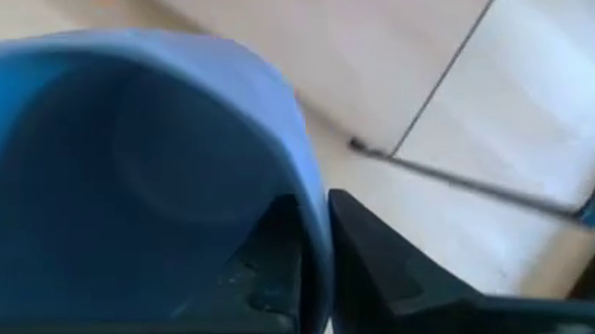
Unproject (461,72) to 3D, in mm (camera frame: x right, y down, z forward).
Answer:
(109, -64, 330)

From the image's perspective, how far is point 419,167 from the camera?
0.331 metres

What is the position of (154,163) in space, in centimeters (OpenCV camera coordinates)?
(-4.7, -0.1, 15.8)

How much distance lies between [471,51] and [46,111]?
0.927 feet

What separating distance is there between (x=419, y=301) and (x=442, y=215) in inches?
11.28

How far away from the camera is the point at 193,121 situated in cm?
15.5

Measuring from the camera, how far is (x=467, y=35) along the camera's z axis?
278 millimetres

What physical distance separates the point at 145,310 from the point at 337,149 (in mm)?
204

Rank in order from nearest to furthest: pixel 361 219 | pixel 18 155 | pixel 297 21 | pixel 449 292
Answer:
pixel 449 292
pixel 361 219
pixel 18 155
pixel 297 21

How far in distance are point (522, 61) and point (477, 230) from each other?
0.392ft

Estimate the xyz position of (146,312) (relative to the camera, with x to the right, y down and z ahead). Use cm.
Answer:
(-4.0, 3.8, 12.8)

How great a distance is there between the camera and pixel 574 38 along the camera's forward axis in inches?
13.69

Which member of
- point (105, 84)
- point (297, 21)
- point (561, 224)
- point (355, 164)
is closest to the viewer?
point (105, 84)

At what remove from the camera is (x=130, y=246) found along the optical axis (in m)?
0.143

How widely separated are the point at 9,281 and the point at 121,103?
2.51 inches

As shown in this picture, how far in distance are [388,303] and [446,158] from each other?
0.937 ft

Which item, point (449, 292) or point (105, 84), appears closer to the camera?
point (449, 292)

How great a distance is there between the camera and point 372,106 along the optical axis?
0.270 metres

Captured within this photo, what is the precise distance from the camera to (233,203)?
16.1 centimetres

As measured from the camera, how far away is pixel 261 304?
0.203 ft

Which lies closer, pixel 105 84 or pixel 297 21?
pixel 105 84

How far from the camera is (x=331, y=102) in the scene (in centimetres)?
26.5

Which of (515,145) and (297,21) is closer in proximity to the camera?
(297,21)
